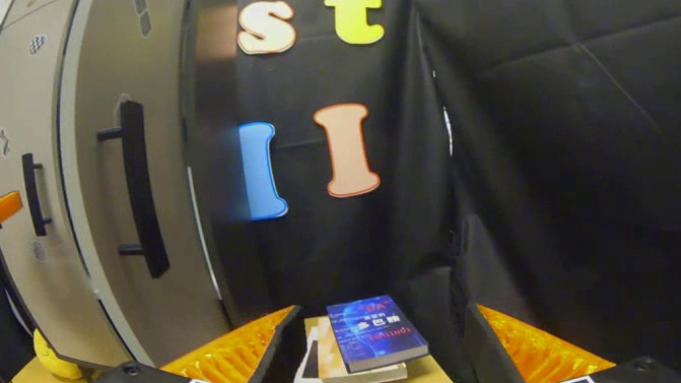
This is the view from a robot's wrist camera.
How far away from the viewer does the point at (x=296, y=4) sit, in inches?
about 32.3 in
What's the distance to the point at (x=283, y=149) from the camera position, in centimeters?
about 84.7 cm
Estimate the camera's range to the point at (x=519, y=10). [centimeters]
about 51.6 cm
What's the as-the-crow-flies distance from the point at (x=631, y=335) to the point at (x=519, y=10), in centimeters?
about 80.6 cm
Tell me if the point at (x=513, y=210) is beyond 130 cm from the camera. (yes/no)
no
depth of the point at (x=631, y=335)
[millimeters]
about 378 mm
